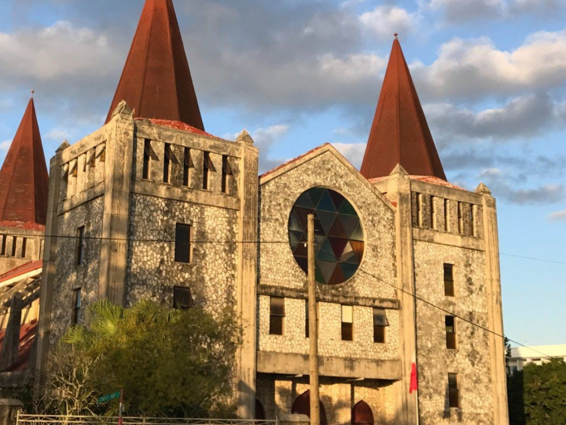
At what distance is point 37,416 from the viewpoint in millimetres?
18730

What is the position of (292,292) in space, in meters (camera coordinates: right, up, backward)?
(0.33, -2.73, -30.13)

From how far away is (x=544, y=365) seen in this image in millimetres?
38901

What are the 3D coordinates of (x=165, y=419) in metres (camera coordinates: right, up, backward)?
(-2.56, -4.50, -18.98)

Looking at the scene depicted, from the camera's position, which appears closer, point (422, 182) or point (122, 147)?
point (122, 147)

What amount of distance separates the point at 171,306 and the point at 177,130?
5.87m

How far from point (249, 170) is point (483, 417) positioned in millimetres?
13193

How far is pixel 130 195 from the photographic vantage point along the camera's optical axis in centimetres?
2730

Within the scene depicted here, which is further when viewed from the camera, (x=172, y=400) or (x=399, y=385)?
(x=399, y=385)

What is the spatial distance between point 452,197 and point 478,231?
6.08 feet

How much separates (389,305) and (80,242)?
11.4 metres

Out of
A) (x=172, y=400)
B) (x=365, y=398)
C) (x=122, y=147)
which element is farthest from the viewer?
(x=365, y=398)

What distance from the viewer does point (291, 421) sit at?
61.9 feet

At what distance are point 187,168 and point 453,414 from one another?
44.2ft

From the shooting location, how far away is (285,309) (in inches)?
1178

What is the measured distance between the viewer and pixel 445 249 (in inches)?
1377

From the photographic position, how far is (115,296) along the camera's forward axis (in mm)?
26058

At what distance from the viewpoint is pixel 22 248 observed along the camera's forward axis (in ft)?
157

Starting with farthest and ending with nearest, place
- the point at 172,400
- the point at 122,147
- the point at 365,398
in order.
1. the point at 365,398
2. the point at 122,147
3. the point at 172,400

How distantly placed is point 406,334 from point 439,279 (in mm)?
3131

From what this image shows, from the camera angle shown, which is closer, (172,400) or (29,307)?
(172,400)

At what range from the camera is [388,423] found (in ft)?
105

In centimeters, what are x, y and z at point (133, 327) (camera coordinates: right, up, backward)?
(-374, -285, -2169)
